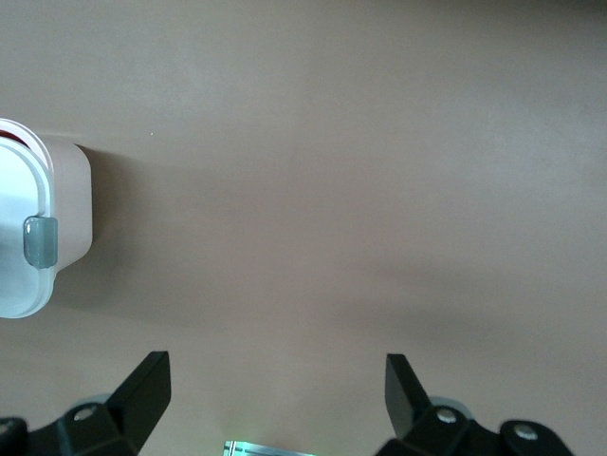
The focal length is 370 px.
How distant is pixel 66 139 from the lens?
0.579 metres

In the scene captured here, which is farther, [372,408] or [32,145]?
[372,408]

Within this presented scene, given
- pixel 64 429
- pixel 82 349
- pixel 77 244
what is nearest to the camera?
pixel 64 429

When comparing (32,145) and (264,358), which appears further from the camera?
(264,358)

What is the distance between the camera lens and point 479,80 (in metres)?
0.554

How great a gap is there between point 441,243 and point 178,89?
486mm

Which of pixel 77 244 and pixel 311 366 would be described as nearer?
pixel 77 244

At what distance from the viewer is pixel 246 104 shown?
1.858 feet

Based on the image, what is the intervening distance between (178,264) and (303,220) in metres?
0.224

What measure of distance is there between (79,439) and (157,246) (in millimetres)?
551

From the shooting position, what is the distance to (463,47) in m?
0.545

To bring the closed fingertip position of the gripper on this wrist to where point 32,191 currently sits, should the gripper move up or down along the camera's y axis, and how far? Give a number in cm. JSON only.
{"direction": "up", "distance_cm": 10.6}

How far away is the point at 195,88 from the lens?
22.12 inches

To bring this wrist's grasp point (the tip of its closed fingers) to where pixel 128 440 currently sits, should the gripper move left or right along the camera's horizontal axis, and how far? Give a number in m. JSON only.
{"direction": "left", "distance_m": 0.045}

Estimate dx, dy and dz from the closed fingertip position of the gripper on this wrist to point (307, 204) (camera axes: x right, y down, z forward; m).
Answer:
(0.014, -0.100, 0.434)

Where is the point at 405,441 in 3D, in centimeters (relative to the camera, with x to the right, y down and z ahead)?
(2.4, 5.1, 8.8)

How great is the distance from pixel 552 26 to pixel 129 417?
69.5 centimetres

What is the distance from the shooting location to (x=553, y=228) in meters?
0.601

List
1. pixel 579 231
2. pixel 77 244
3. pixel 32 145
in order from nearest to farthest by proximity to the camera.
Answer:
pixel 32 145
pixel 77 244
pixel 579 231

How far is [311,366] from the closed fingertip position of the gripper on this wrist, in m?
0.530

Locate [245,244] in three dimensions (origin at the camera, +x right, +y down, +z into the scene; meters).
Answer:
(-0.101, 0.025, 0.613)

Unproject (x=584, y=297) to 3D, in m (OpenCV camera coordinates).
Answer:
(0.480, 0.118, 0.625)

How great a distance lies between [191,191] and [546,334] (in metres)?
0.660

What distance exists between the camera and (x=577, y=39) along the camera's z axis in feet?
1.773

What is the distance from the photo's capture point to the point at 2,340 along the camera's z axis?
2.153 feet

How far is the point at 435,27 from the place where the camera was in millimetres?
539

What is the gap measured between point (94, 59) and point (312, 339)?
0.571 meters
